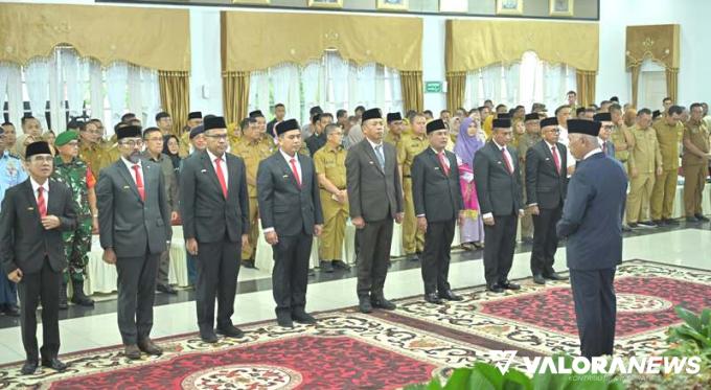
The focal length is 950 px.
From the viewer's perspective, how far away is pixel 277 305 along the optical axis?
803cm

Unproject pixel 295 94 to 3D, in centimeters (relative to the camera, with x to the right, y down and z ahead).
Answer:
(-99, -166, 1570)

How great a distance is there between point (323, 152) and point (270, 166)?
2.64 metres

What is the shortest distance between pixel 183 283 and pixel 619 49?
14.0 metres

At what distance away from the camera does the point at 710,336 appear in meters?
4.45

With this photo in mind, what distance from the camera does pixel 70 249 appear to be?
8867 mm

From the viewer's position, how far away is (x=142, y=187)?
23.6ft

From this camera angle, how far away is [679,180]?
15.4 metres

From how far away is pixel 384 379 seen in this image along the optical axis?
20.9 feet

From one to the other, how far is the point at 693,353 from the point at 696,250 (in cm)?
811

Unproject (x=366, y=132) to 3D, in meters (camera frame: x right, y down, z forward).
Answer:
(0.10, -0.56, 8.50)

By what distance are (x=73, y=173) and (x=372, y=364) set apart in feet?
12.1

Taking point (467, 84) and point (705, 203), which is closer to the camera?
point (705, 203)

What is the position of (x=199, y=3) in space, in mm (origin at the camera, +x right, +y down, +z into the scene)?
(-2402, -2941, 14617)

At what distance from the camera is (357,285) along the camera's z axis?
8.99m

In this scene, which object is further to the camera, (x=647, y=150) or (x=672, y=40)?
(x=672, y=40)

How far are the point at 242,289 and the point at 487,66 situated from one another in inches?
393

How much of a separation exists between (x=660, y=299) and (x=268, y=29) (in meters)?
8.37

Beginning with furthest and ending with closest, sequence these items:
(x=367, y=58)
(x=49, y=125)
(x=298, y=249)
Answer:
1. (x=367, y=58)
2. (x=49, y=125)
3. (x=298, y=249)

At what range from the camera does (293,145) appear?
316 inches

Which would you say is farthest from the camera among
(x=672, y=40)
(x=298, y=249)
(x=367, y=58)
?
(x=672, y=40)

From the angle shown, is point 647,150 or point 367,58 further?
point 367,58

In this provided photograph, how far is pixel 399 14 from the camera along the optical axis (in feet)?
55.6
